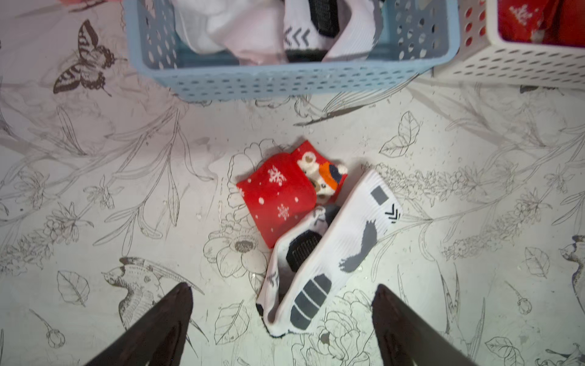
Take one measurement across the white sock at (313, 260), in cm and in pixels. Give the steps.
Real size: about 19.3 cm
Edges: (264, 323), (379, 176)
Size in pixels = sqrt((379 - 264)^2 + (323 - 176)^2) = 187 px
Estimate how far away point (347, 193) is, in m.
0.268
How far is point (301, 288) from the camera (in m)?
0.219
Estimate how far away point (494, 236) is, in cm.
28.0
